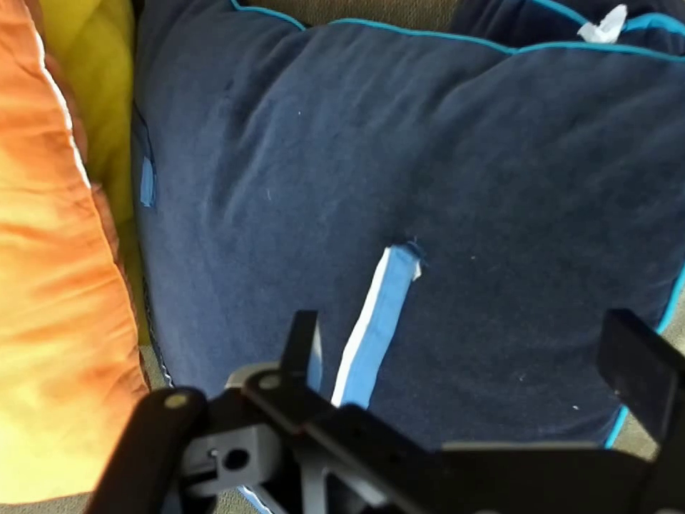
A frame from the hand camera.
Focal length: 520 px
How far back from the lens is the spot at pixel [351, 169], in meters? 0.247m
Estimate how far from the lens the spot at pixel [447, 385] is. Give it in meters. 0.231m
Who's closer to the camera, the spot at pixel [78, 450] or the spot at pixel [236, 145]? the spot at pixel [236, 145]
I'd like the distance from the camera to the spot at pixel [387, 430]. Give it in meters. 0.092m
